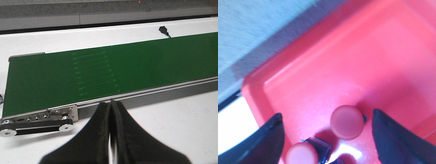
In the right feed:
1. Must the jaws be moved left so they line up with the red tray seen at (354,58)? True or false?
False.
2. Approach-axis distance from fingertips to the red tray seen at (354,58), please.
172 mm.
